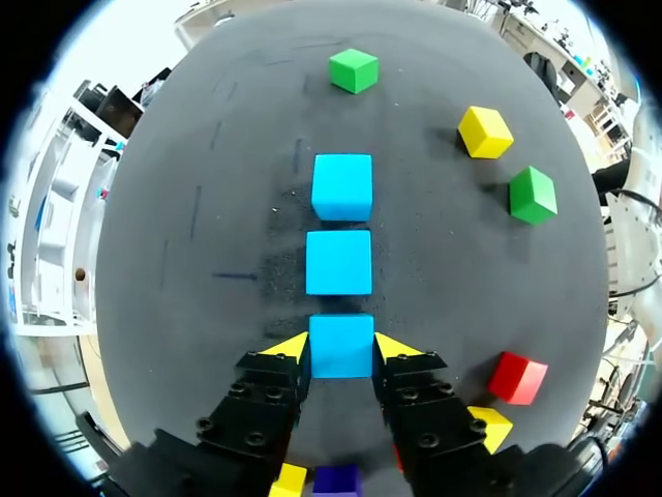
depth at the spot at pixel column 169, row 315 ... 13.0 centimetres
the spot at pixel column 253, row 239 z distance from camera ... 13.5 centimetres
the spot at pixel column 297, row 294 z distance from camera ... 12.8 centimetres
